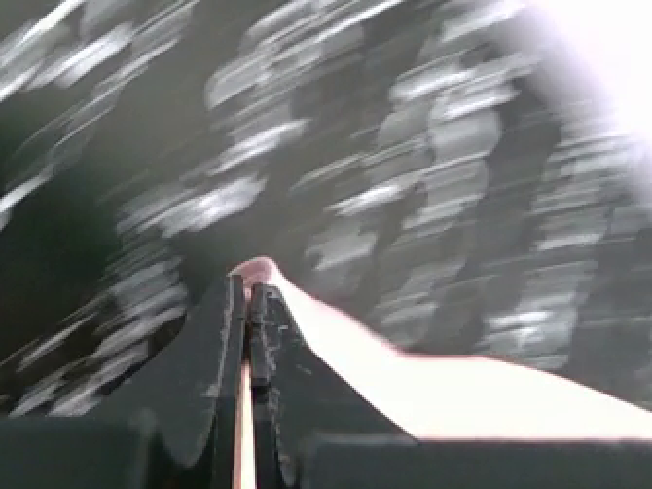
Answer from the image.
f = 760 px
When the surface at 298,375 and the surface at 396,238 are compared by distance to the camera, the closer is the surface at 298,375.
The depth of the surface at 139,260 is forty-one centimetres.
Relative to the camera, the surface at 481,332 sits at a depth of fifty-seven centimetres.
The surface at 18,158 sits thirty-seven centimetres from the camera.
